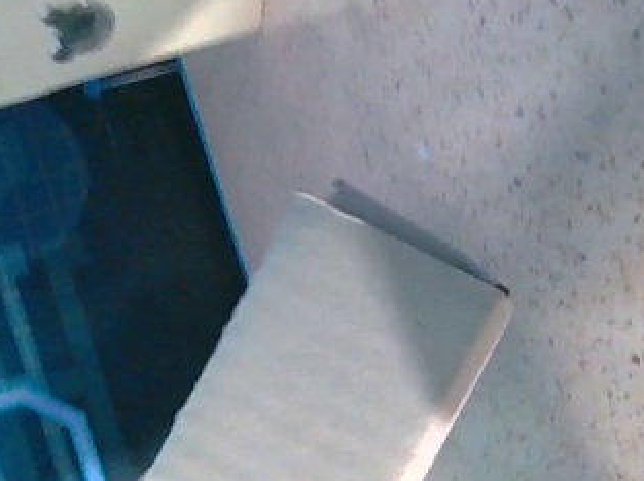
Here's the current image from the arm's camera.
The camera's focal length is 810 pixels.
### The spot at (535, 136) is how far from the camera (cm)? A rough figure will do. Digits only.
28

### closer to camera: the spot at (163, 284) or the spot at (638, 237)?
spot at (638, 237)

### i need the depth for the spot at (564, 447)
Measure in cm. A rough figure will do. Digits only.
32

